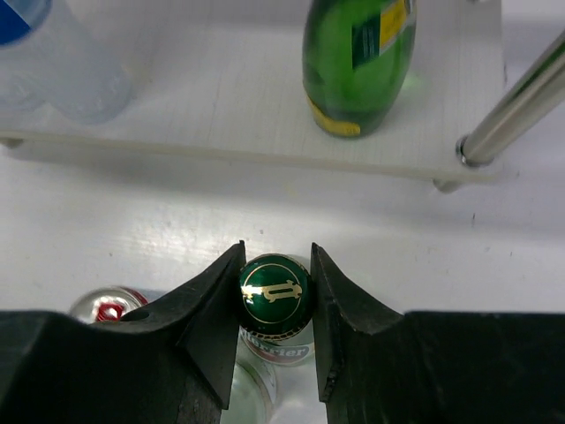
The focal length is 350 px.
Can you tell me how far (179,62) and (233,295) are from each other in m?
0.280

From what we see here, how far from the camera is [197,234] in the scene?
33.3cm

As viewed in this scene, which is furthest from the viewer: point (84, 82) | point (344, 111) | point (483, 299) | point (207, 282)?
point (483, 299)

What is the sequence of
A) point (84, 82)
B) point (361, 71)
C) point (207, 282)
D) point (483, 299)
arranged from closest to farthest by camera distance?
point (207, 282)
point (361, 71)
point (84, 82)
point (483, 299)

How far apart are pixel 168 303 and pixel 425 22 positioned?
32.0cm

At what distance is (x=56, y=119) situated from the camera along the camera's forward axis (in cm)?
30.4

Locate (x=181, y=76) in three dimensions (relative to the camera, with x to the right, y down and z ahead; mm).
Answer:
(-95, -118, 304)

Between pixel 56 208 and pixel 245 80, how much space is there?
23.6 centimetres

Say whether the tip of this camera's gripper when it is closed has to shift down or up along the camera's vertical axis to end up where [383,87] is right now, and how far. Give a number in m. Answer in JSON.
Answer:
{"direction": "up", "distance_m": 0.093}

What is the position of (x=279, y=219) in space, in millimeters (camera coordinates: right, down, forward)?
(-10, 9, 330)

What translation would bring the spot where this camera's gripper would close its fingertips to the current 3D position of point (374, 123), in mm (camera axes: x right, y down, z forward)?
(67, -82, 102)

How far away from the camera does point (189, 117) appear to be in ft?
0.963

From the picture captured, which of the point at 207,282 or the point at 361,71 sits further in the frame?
the point at 361,71

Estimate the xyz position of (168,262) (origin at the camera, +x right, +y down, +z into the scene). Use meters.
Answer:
(-0.115, 0.050, 0.329)

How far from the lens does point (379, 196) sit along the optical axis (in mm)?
328

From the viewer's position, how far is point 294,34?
305mm

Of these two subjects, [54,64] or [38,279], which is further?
[38,279]

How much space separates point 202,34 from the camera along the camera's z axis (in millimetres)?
313

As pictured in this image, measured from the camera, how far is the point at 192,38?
31.3 centimetres

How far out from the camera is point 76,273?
1.094 ft

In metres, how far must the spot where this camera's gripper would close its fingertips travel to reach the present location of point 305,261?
0.164

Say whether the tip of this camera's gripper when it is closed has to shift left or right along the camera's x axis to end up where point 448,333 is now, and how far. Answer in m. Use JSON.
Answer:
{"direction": "right", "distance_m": 0.021}

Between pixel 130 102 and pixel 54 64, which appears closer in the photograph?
pixel 54 64

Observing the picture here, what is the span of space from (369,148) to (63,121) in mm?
266

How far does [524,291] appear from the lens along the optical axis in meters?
0.296

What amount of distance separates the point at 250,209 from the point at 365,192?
0.111 m

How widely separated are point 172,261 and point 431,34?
308mm
